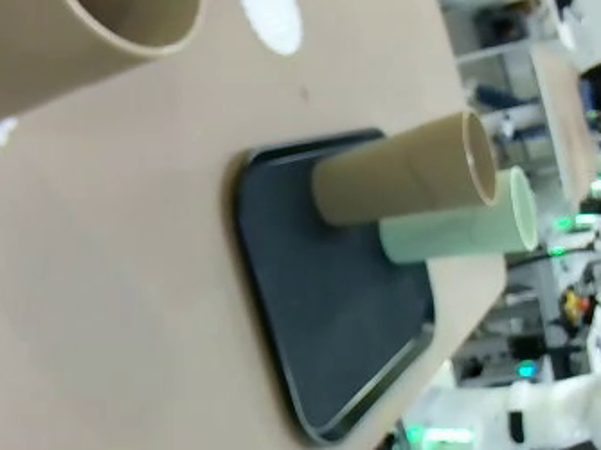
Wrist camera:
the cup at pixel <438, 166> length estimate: 17.3 cm
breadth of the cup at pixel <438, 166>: 6.8 cm
